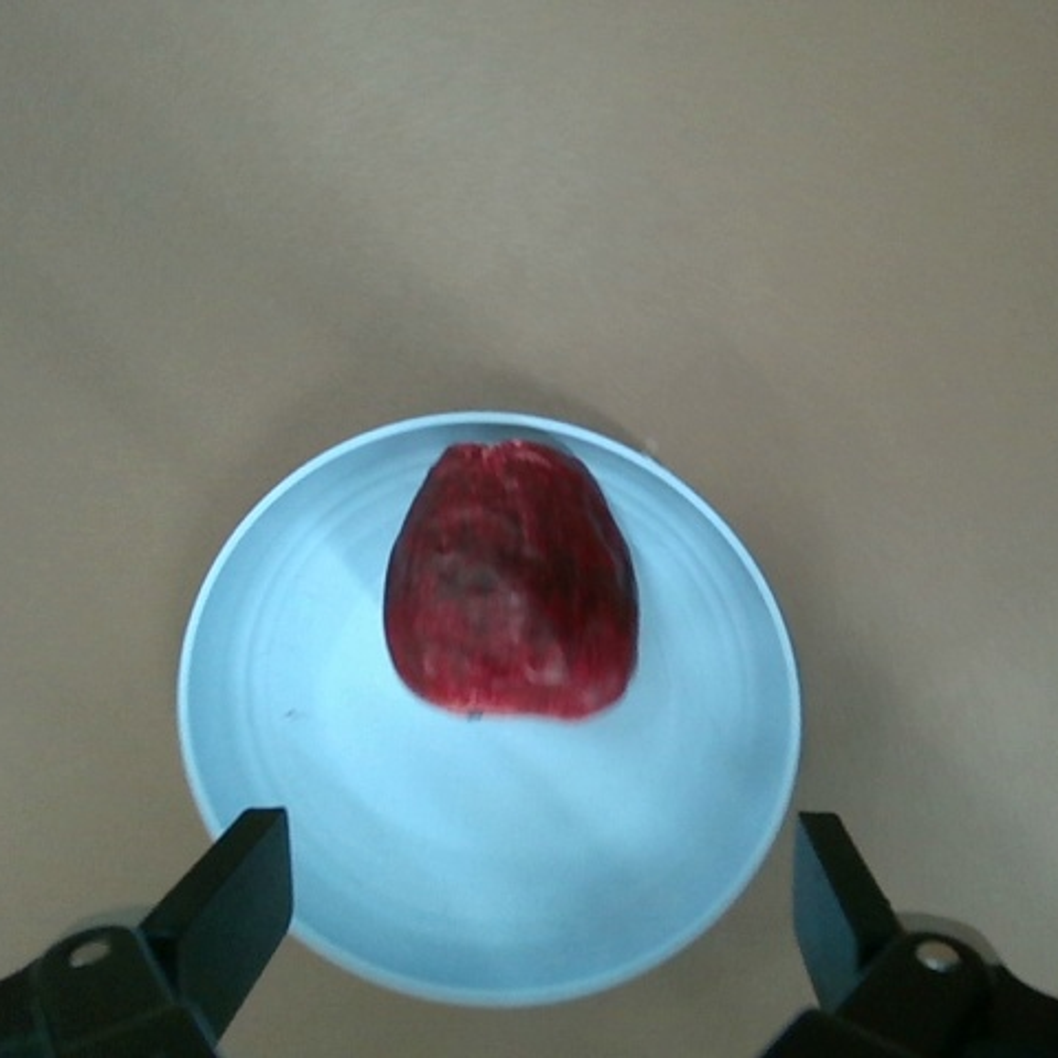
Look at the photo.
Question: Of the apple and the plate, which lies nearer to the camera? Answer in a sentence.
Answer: The closer one is the apple.

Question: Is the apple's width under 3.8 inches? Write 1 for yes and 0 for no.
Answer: 1

